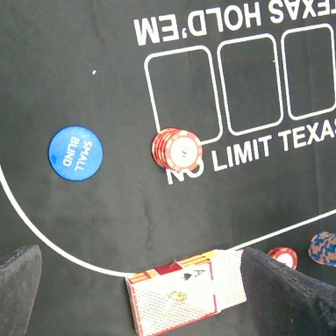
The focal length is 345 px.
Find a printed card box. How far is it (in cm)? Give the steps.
Pixel: (249, 83)
Edge pixels: (245, 38), (258, 130)
Apparent size = sqrt((258 - 245)^2 + (130 - 38)^2) = 93 px
True size: about 9.5 cm
Distance = focal length * true size / apparent size = 345 * 9.5 / 93 = 35.2 cm
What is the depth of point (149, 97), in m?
0.33
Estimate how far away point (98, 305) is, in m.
0.35
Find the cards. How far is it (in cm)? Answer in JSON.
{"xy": [186, 290], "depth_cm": 36.0}
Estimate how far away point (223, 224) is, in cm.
38.4
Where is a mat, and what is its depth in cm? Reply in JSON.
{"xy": [47, 71], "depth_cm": 29.5}
